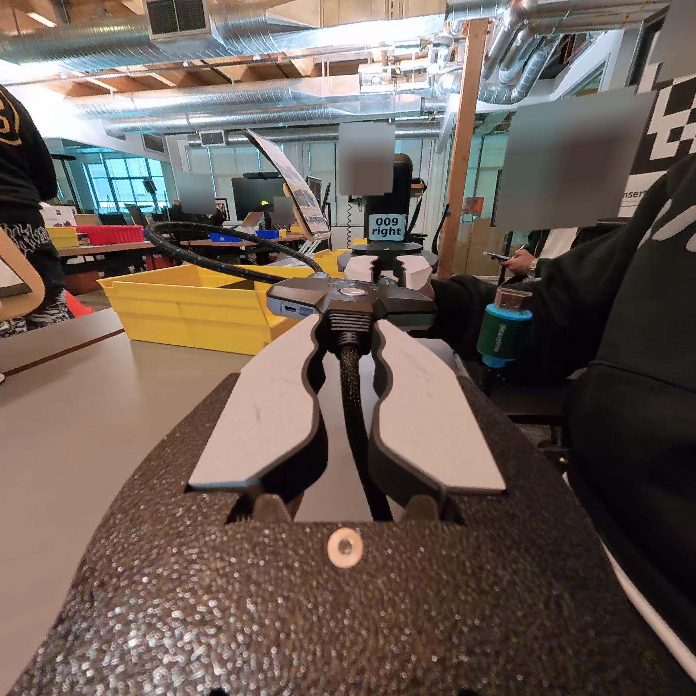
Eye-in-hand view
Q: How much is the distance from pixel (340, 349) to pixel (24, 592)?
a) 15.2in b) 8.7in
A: b) 8.7in
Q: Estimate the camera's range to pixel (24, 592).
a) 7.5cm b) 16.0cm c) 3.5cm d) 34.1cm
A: b) 16.0cm
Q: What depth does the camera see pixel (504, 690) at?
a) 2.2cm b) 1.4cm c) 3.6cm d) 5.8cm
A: c) 3.6cm
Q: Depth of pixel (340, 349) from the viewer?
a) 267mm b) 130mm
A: b) 130mm
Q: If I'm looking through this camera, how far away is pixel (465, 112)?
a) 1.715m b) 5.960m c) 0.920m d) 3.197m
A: d) 3.197m
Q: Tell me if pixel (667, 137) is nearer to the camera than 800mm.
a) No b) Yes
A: b) Yes
